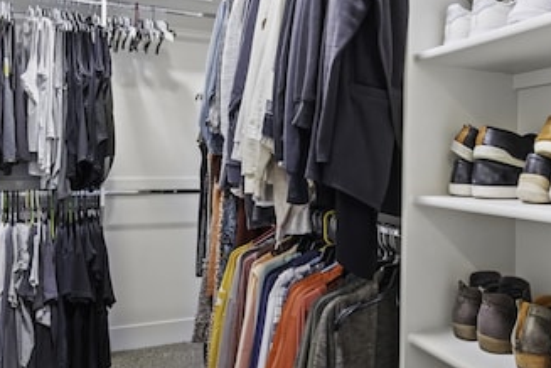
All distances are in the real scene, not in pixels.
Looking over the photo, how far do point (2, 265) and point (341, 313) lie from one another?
1882 millimetres

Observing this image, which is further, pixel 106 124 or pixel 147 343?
pixel 147 343

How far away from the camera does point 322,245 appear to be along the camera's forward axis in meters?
1.64

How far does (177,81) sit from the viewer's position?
3126mm

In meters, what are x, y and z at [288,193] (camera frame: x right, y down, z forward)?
(0.04, 0.02, 1.21)

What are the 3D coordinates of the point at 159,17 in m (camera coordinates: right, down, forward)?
(-0.71, -1.02, 3.01)

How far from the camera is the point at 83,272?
8.16 feet

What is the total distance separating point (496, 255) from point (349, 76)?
612 millimetres

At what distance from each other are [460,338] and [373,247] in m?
0.29

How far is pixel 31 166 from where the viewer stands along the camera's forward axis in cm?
250

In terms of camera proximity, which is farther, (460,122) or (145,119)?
(145,119)

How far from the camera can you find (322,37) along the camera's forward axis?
43.5 inches

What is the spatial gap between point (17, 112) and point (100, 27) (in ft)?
1.94

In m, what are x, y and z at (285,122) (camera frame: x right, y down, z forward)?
(0.03, -0.15, 1.16)

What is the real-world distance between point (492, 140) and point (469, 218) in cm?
26

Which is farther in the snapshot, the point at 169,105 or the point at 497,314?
the point at 169,105

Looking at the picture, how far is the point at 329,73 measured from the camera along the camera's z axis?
1.01 m

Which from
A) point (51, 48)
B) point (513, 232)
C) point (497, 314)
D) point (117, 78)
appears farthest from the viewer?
point (117, 78)

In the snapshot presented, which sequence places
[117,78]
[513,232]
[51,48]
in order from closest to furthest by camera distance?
[513,232]
[51,48]
[117,78]

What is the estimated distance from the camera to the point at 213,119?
186 centimetres

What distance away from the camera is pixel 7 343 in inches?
95.0

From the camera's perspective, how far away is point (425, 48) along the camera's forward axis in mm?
1114

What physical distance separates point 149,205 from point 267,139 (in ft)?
6.50
